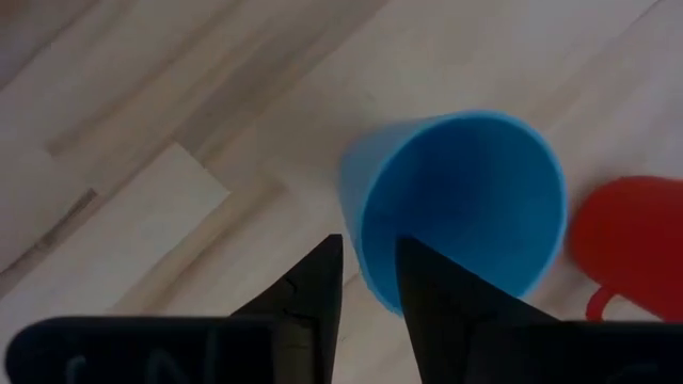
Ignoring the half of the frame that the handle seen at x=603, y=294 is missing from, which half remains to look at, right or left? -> Right.
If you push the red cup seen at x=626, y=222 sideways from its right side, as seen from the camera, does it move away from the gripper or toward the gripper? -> Toward the gripper.
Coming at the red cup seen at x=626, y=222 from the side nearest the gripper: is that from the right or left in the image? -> Left.
